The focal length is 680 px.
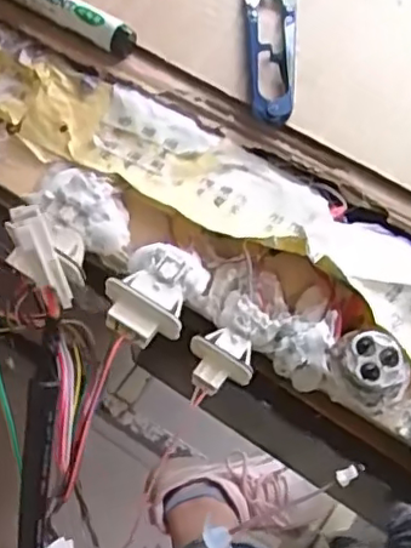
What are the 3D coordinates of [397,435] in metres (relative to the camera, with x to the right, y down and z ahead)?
(0.090, 0.077, 0.320)

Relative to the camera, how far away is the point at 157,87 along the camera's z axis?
1.237ft

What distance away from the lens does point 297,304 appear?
1.083 ft

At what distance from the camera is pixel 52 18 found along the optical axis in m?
0.382

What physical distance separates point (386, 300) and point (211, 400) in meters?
0.194

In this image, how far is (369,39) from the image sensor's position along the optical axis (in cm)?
40.0

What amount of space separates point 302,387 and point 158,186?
12.4 cm

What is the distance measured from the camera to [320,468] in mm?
499

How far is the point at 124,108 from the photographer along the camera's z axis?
0.366m

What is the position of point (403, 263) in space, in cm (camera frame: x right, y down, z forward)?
(9.7, -0.4, 34.5)

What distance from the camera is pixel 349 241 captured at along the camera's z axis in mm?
342

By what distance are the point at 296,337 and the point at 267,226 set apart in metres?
0.061

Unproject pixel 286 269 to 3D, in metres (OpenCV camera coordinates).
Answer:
(0.039, -0.001, 0.331)

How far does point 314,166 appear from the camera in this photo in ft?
1.191

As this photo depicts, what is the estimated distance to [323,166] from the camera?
362 mm

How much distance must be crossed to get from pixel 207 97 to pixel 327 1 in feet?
0.318
